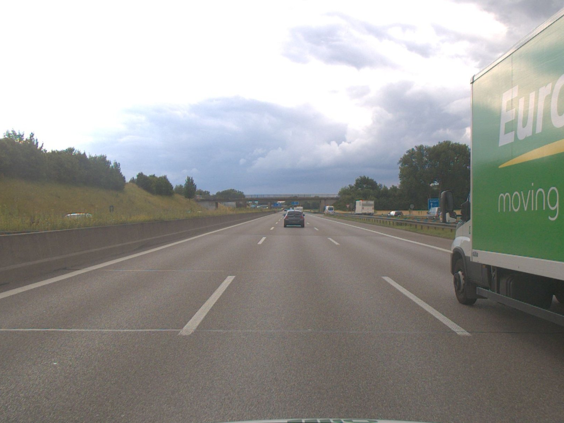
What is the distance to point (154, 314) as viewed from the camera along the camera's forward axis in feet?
27.1

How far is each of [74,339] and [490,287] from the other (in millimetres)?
5616

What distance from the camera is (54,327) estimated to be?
7432mm

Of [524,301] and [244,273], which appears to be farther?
[244,273]

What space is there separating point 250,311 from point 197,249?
12.8 meters

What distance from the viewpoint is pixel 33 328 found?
746cm

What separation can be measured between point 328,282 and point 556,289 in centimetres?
612

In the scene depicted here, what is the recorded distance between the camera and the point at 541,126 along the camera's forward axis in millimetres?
5877

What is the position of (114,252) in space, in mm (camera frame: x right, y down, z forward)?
(-5304, 1222, 18190)

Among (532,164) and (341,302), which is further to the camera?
(341,302)

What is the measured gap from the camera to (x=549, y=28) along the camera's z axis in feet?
18.8

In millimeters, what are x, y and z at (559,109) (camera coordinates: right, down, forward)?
(2735, -955, 5515)

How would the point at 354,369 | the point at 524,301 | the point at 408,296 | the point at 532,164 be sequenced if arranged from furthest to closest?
the point at 408,296
the point at 524,301
the point at 532,164
the point at 354,369

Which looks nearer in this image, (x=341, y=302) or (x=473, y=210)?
(x=473, y=210)

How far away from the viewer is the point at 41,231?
582 inches

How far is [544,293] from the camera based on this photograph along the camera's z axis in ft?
21.1

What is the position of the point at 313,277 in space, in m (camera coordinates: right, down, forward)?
(0.71, 1.40, 12.75)

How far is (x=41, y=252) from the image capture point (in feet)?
43.1

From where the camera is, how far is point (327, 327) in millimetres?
7425

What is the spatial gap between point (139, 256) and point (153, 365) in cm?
1330

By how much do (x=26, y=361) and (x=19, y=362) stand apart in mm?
59

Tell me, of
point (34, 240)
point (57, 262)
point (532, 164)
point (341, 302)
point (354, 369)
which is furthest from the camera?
point (57, 262)

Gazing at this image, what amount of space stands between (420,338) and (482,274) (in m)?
2.32
